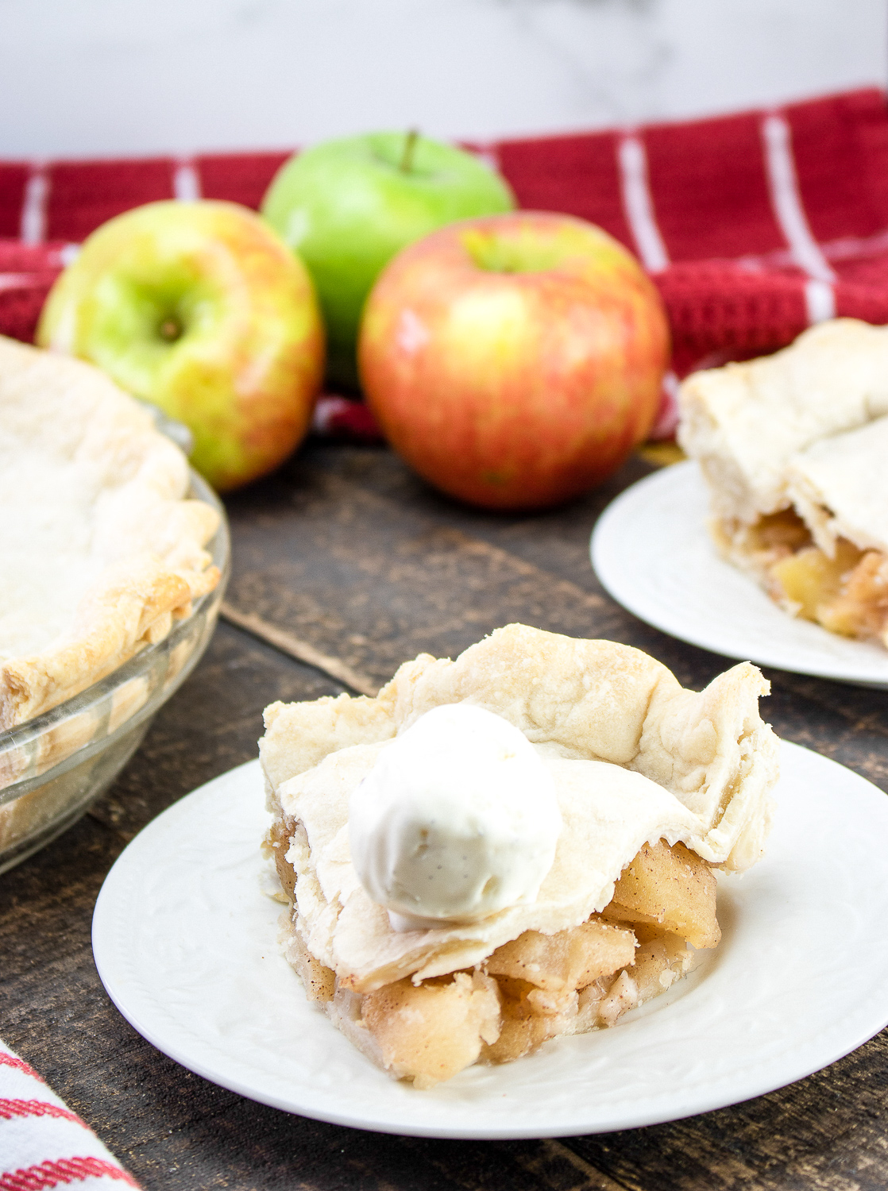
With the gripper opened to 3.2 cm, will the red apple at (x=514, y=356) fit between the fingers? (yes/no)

no

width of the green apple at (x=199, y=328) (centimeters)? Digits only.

7.6

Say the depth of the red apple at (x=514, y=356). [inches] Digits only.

19.6

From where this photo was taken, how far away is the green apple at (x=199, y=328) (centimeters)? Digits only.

52.5

